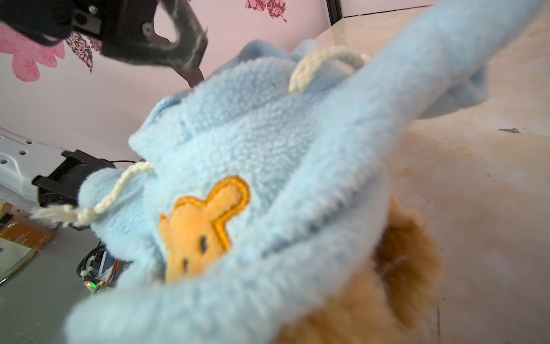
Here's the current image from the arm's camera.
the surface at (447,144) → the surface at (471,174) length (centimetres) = 4
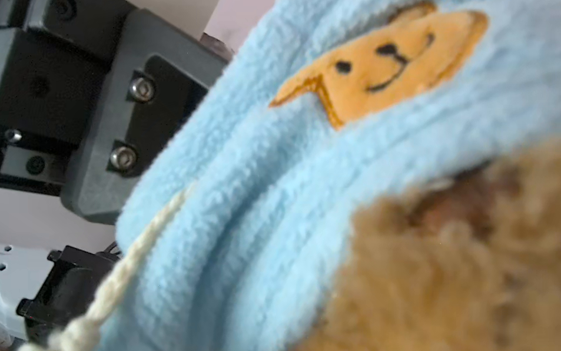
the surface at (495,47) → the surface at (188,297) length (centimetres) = 7
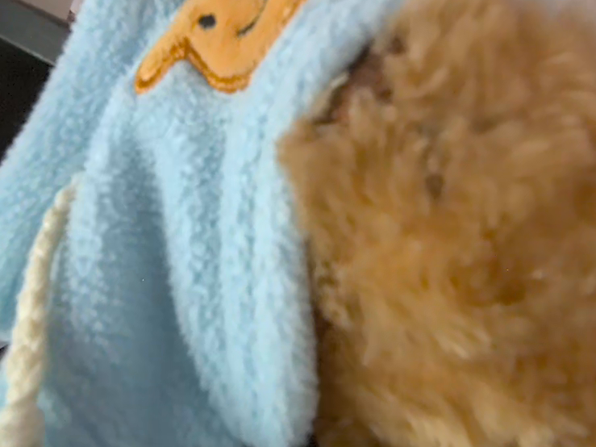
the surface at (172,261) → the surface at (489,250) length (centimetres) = 4
